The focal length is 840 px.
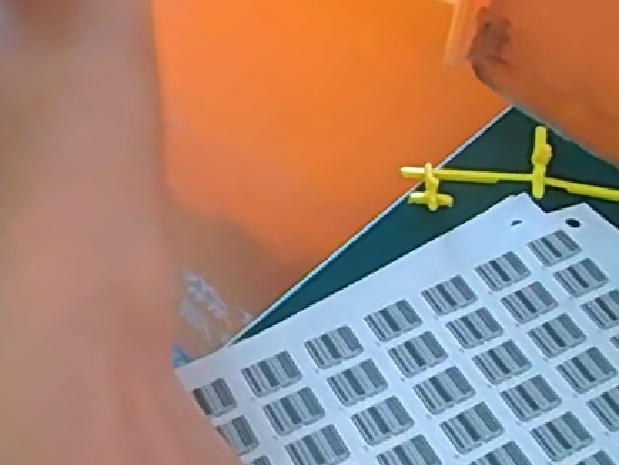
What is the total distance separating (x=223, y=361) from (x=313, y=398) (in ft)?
0.089

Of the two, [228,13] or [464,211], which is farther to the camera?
[228,13]

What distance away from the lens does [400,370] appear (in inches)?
9.39

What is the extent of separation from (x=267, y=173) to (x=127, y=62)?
261 millimetres

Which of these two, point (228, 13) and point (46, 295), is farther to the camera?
point (228, 13)

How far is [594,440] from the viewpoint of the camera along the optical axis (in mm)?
226

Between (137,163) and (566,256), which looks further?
(566,256)

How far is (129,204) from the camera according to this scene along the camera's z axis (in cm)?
22.4

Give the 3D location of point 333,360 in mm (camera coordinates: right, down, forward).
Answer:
(7, 36, 239)

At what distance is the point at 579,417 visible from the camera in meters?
0.231

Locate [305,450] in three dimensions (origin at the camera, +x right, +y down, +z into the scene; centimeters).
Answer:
(-0.1, 5.7, 21.9)

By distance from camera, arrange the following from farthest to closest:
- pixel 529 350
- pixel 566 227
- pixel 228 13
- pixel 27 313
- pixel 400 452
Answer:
pixel 228 13 > pixel 566 227 > pixel 529 350 > pixel 400 452 > pixel 27 313

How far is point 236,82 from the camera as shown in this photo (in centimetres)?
51.0

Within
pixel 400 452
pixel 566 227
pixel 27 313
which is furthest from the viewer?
pixel 566 227

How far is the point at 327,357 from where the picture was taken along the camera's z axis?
0.787 ft

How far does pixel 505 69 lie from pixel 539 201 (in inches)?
2.31

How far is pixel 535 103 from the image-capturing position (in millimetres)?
311

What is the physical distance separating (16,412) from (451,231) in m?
0.156

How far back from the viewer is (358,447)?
0.729 ft

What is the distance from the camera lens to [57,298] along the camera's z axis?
0.179 meters

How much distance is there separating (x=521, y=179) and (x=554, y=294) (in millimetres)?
50

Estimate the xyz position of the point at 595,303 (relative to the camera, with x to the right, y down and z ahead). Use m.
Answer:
(0.086, 0.021, 0.255)
